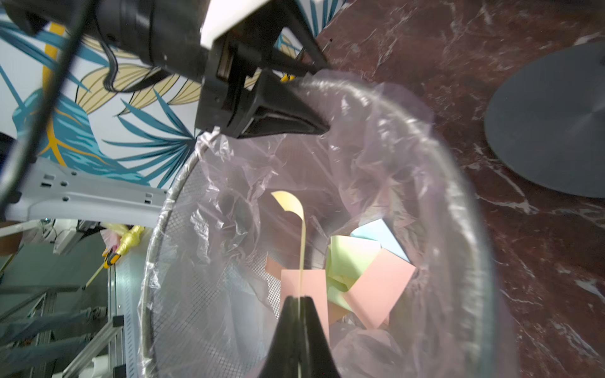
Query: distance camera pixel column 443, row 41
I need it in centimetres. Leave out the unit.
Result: 39.5
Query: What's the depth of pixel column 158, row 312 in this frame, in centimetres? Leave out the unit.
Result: 17.1
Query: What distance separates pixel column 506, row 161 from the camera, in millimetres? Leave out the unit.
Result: 288
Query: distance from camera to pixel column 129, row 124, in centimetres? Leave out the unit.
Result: 54.2
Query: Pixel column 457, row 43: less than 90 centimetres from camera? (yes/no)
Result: Yes.
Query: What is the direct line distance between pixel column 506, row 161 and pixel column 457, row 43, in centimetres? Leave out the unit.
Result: 22.7
